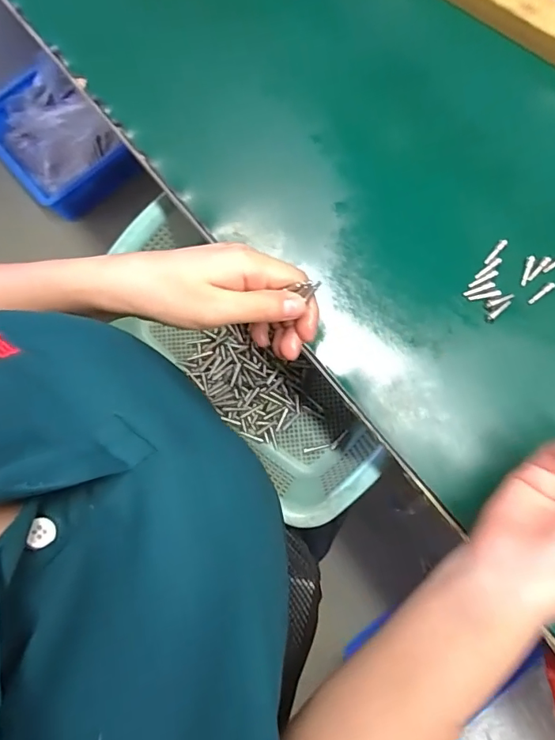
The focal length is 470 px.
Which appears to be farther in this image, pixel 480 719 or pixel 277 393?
pixel 480 719

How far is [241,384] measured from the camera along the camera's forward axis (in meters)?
0.48

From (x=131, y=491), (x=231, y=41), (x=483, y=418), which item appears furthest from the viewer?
(x=231, y=41)

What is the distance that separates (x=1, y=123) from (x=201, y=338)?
92.0cm

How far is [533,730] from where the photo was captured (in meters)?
0.61

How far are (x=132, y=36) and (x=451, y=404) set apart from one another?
1.892ft

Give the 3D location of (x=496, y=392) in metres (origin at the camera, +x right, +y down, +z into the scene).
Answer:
(0.165, 0.015, 0.339)

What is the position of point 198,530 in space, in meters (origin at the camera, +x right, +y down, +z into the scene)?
(-0.032, 0.066, 0.216)

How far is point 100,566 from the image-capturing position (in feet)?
0.63

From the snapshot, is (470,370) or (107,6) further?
(107,6)

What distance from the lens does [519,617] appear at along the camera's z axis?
24.4 centimetres

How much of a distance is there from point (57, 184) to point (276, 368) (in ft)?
2.67

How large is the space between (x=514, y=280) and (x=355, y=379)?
14.7cm

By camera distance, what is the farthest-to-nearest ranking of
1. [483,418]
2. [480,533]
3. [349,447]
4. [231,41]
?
[231,41] > [349,447] > [483,418] > [480,533]

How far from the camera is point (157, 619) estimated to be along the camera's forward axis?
0.19 metres

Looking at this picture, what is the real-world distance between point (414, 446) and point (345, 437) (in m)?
0.14

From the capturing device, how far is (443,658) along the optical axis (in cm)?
25.8

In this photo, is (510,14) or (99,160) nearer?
(510,14)

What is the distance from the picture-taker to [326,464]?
0.48 m

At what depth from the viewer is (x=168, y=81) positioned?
23.94 inches

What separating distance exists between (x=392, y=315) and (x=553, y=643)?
0.829ft

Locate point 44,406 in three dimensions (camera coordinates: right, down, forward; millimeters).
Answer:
(-99, 14, 224)

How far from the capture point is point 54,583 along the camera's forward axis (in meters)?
0.18
